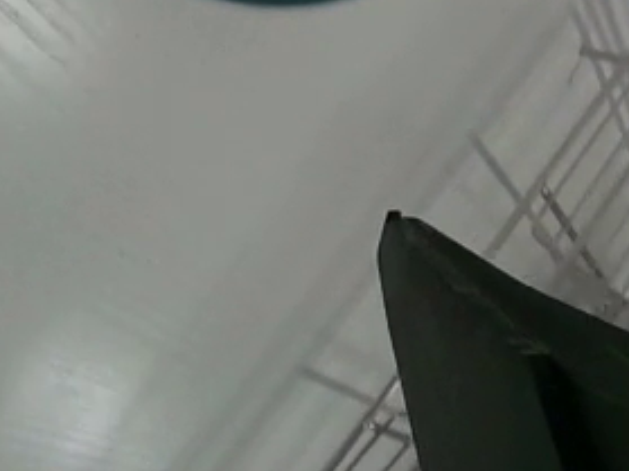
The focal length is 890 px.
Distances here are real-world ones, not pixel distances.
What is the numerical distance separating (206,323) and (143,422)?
0.125 ft

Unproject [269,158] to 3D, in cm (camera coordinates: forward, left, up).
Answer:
(25.8, 1.4, 2.3)

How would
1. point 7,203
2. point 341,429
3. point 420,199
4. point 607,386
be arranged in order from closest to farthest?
point 607,386
point 7,203
point 420,199
point 341,429

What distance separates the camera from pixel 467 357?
10.8cm

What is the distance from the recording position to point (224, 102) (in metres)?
0.23

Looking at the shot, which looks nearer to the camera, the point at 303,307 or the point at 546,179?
the point at 303,307

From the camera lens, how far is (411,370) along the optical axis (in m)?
0.13

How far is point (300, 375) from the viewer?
0.34m

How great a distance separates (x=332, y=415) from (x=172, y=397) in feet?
0.34

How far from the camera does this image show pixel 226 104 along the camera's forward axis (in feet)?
0.76

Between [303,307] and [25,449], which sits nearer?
[25,449]

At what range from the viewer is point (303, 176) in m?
0.27

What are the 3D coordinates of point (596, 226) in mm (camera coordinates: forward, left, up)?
(471, -141, 6)

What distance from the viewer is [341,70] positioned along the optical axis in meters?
0.26

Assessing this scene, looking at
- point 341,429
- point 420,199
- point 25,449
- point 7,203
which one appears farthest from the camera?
point 341,429

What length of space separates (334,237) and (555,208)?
0.16 meters

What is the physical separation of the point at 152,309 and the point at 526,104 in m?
0.18

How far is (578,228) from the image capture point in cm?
45.5

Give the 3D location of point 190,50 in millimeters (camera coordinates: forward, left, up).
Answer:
(212, 31, 45)

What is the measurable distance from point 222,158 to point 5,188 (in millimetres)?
67

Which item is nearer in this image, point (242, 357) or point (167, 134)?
point (167, 134)

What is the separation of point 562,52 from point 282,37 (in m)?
0.16

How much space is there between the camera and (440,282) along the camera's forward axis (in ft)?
0.38
